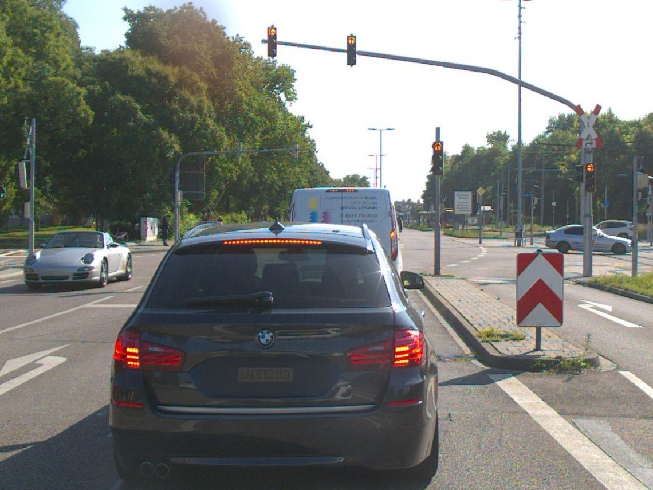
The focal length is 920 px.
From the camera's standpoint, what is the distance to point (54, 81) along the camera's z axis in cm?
5277

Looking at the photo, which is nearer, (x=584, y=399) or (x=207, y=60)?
(x=584, y=399)

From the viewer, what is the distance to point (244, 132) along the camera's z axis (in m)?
66.3

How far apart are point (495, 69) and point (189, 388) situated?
2352 cm

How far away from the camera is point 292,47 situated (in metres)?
26.8

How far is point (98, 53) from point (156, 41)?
5.82m

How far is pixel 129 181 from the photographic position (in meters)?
58.4

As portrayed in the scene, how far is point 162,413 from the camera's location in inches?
180

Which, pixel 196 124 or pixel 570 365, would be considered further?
pixel 196 124

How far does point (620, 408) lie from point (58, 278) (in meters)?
16.3

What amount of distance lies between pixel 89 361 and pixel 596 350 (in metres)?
5.40

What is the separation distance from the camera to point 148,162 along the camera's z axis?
56.4 m

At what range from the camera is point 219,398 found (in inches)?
178

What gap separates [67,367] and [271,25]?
58.7 feet

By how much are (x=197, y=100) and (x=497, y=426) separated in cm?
5567

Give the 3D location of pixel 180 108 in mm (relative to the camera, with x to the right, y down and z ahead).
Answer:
(-9077, -8059, 57646)

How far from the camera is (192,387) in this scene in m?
4.54

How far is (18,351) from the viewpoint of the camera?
11225mm

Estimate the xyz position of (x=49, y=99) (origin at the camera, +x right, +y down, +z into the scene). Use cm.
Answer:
(-1569, -788, 5290)

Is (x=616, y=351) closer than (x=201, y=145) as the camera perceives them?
Yes

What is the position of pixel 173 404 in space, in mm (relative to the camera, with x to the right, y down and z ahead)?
(-744, 743, 4576)

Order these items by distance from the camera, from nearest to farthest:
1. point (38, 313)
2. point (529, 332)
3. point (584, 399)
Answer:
point (584, 399)
point (529, 332)
point (38, 313)

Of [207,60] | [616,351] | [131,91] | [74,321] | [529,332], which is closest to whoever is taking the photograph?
[616,351]
